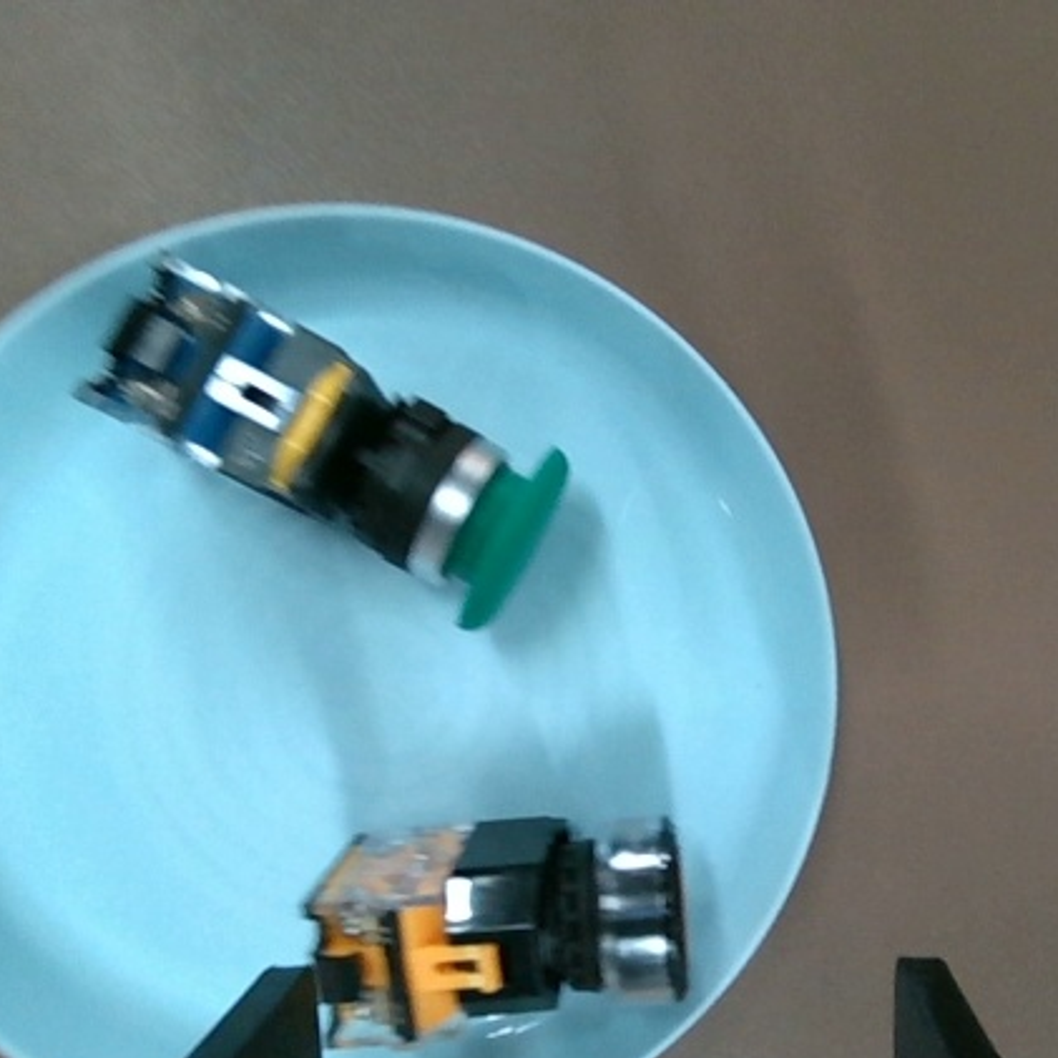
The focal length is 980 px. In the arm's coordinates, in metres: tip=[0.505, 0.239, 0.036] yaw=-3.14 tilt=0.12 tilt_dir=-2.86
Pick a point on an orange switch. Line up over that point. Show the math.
Orange switch: at (496, 928)
Spot straight below the gripper: (609, 955)
Gap right in the picture ≈ -0.019 m
Gap up in the picture ≈ 0.008 m
Picture right, in the arm's axes = (cos(yaw), sin(yaw)) = (cos(-3.14), sin(-3.14)) = (-1.000, -0.002)
Picture up, in the arm's axes = (-sin(yaw), cos(yaw)) = (0.002, -1.000)
Move = gap right × picture right + gap up × picture up = -0.019 × (-1.000, -0.002) + 0.008 × (0.002, -1.000) = (0.019, -0.008) m
New position = tip + move = (0.505, 0.239) + (0.019, -0.008) = (0.524, 0.231) m
Distance to move = √(0.019² + (-0.008)²) = 0.021 m
Lined up already (within 0.02 m)? 0.021 ≥ 0.02, so no
